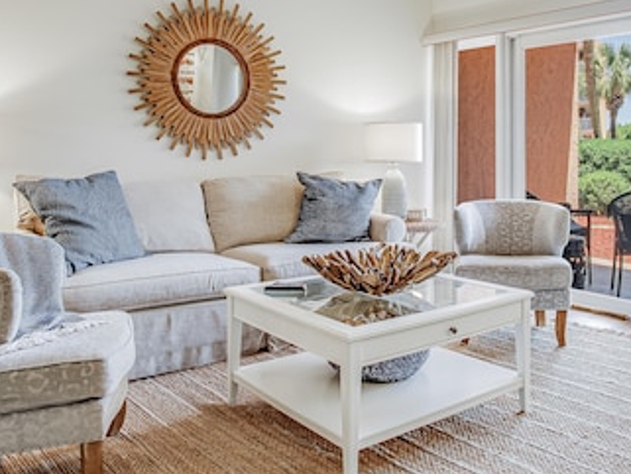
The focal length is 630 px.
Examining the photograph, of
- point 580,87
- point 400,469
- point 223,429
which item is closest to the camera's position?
point 400,469

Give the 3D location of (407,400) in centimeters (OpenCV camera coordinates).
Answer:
(35, 59, 234)

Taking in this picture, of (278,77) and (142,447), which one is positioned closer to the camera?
(142,447)

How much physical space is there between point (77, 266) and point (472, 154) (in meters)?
2.99

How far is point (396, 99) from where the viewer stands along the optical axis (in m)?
5.00

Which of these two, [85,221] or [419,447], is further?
[85,221]

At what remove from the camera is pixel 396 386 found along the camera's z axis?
2473 millimetres

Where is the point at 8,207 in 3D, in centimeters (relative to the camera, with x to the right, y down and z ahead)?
(-165, -19, 384)

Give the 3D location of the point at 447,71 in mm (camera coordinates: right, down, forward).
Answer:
(1068, -1339, 4887)

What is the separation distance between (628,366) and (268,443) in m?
1.76

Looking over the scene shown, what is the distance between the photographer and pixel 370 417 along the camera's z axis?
7.26ft

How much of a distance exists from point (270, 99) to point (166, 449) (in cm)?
262

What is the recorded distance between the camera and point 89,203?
3440 mm

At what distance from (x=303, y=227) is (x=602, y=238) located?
199 cm

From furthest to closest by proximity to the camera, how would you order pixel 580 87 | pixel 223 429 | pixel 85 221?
1. pixel 580 87
2. pixel 85 221
3. pixel 223 429

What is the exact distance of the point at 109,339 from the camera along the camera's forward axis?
2235 mm

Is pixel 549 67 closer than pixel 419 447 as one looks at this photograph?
No

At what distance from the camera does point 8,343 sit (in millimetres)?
2069

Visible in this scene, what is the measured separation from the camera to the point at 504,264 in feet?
10.9

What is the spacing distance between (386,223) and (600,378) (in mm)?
1635

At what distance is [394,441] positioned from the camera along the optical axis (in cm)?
239

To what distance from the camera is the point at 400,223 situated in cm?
401

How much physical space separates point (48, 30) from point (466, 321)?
2931 millimetres
